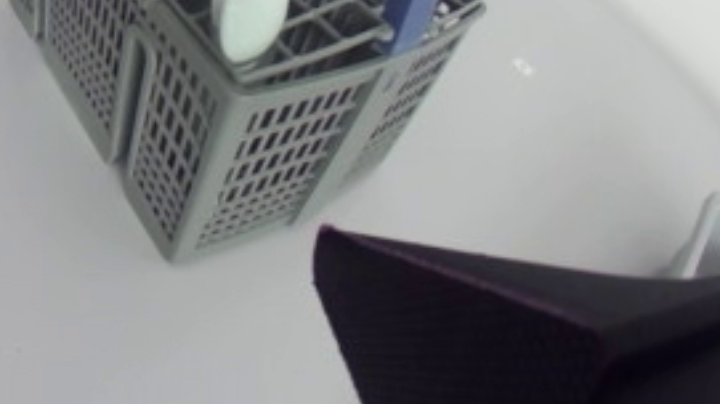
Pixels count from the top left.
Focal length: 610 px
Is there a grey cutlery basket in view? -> Yep.
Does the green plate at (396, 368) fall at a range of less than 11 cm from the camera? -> This image doesn't seem to have a green plate in it.
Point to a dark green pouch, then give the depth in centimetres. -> This image doesn't seem to have a dark green pouch in it.
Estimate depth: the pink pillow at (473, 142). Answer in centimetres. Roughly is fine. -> I'd need a view that shows the pink pillow, and this one doesn't.
